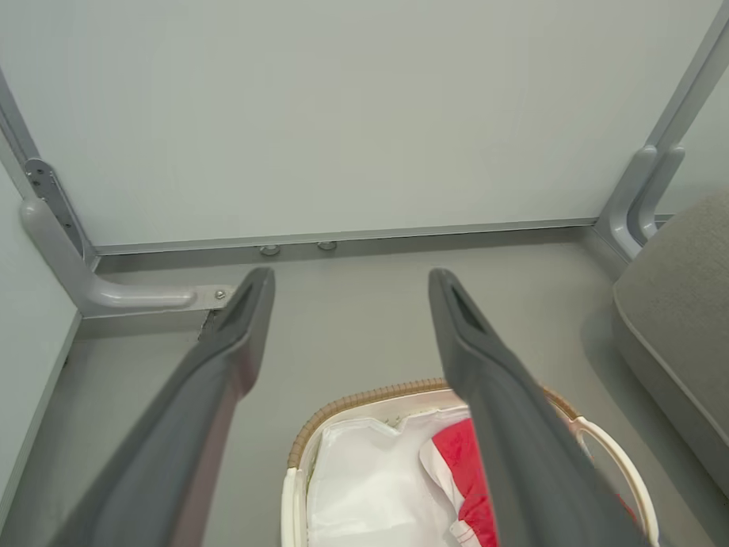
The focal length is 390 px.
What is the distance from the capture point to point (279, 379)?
21.48 inches

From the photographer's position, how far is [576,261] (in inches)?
31.08

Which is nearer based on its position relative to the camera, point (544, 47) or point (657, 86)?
point (544, 47)

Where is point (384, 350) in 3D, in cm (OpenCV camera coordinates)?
(3.2, 11.7, 59.6)

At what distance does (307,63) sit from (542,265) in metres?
0.571

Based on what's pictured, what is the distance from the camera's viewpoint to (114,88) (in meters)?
0.430

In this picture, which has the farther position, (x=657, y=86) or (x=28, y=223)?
(x=657, y=86)

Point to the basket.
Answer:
[302, 494]

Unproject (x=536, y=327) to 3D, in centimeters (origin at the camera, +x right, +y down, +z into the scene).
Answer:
(28.4, 8.9, 65.8)

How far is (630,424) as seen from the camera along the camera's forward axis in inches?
21.70

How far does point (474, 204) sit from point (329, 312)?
31.3cm

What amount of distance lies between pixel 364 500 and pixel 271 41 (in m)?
0.516

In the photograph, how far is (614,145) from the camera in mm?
655

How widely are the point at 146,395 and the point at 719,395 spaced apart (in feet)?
2.237

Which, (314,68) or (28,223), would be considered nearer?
(28,223)

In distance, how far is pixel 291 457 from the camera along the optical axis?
1.106ft

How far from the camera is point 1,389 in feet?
1.127

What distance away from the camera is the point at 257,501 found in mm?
438
